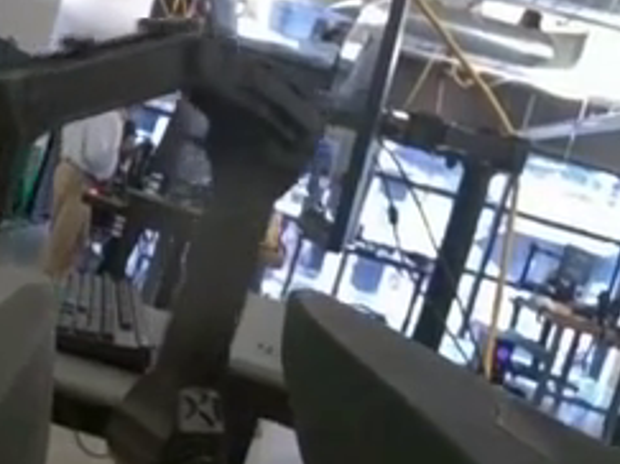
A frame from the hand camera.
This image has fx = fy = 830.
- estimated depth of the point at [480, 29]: 5.045 m.
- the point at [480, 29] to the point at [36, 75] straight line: 4.846 m.
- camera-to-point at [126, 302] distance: 1.300 m.
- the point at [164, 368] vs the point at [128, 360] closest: The point at [164, 368].
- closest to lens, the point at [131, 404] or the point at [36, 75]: The point at [36, 75].
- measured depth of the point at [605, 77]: 5.127 m.
